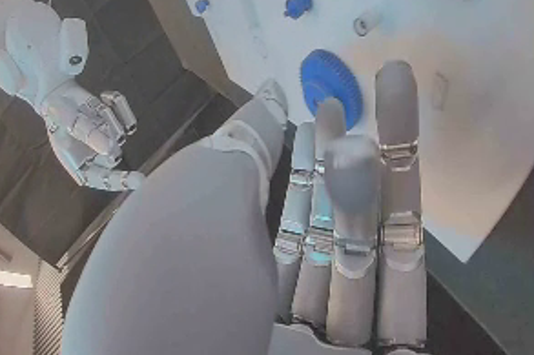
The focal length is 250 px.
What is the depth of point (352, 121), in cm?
17.4
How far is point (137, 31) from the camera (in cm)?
109.9
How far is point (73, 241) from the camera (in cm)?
124.1
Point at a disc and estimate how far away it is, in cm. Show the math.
Pixel: (332, 88)
Opposite edges: (302, 62), (358, 118)
Size in pixels = sqrt((358 - 302)^2 + (118 - 62)^2) = 79 px
Actual size: about 5.4 cm
Depth = focal length * actual size / size in pixels = 250 * 5.4 / 79 = 17.1 cm
